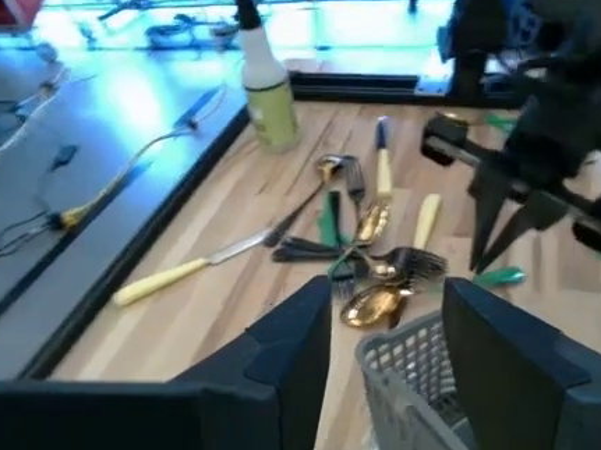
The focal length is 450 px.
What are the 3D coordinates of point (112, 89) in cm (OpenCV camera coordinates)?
(-131.0, -94.9, 329.2)

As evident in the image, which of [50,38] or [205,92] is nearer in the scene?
[205,92]

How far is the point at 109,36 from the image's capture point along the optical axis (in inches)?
159.49

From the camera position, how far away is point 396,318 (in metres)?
0.489

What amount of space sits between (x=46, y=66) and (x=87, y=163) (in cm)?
170.5

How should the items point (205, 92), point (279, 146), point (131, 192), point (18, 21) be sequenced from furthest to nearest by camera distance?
point (18, 21) > point (205, 92) > point (131, 192) > point (279, 146)

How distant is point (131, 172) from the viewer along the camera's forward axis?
2445mm

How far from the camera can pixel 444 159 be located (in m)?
0.382

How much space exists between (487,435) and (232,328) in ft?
1.512

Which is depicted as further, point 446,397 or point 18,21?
point 18,21

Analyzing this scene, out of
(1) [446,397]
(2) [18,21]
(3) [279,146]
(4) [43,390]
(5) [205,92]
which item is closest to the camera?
(4) [43,390]

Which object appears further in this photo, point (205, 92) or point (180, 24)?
point (180, 24)

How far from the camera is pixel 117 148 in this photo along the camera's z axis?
2627 mm

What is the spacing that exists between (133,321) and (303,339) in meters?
0.525

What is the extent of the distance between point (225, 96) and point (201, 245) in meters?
2.437

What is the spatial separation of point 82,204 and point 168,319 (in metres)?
1.964

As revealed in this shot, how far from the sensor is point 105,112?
3.023m

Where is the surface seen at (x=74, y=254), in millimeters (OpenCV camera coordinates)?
(-962, 126, 2025)

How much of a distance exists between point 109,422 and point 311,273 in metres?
0.525

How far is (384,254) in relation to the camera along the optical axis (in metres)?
0.563

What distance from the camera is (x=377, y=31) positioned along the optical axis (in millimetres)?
3287

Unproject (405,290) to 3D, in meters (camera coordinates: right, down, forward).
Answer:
(0.120, 0.075, 0.508)

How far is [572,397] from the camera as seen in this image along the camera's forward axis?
5.4 cm
